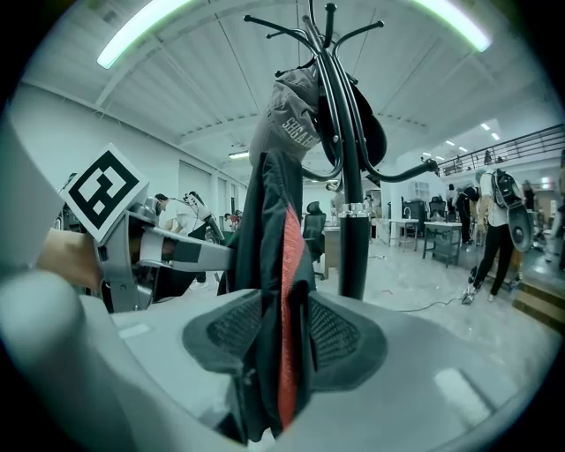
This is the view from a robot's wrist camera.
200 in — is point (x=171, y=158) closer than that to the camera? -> Yes
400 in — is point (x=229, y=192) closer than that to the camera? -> Yes
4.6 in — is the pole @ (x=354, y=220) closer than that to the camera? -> No
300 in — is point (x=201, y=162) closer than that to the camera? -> Yes
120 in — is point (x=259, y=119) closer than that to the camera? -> Yes
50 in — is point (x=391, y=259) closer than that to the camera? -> No
